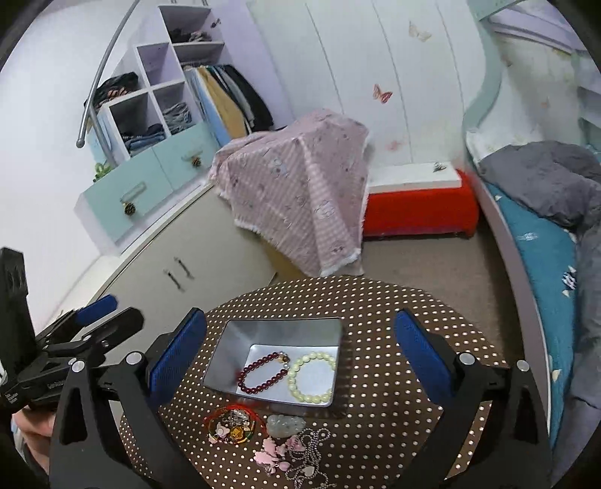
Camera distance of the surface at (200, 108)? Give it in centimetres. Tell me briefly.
The depth of the surface at (200, 108) is 98.7 centimetres.

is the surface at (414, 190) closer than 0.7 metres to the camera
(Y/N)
N

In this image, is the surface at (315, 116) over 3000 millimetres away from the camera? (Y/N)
N

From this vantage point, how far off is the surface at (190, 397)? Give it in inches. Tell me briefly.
The surface at (190, 397) is at a depth of 9.9 inches.

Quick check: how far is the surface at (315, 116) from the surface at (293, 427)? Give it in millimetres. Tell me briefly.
Going straight from the surface at (315, 116) to the surface at (293, 427) covers 1363 millimetres.

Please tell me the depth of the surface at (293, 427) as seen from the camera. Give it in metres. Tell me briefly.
The distance between the lens and the surface at (293, 427) is 0.190 metres.

